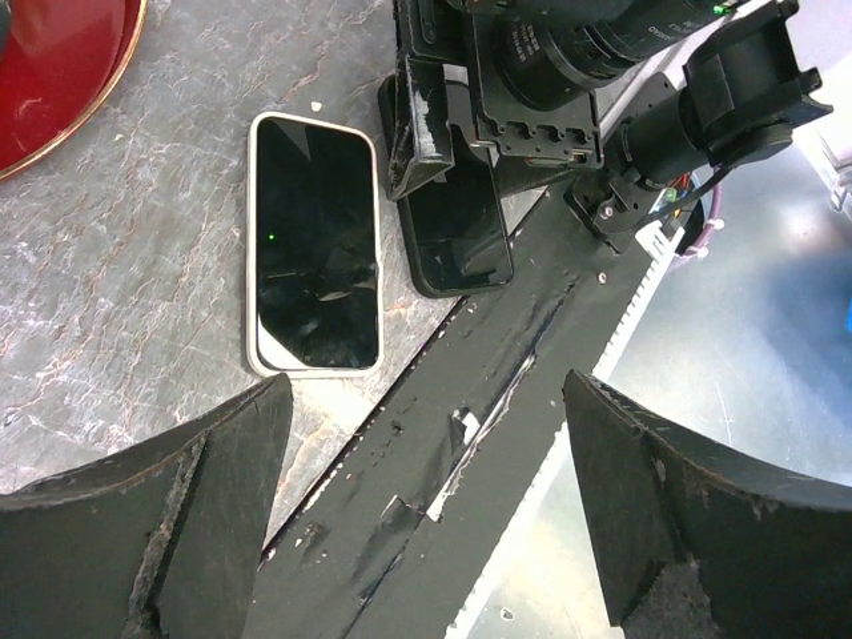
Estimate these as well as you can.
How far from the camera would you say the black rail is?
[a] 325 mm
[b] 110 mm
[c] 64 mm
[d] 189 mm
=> a
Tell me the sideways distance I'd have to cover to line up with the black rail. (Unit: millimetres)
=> Right: 14 mm
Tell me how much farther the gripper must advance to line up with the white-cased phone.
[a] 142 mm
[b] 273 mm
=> a
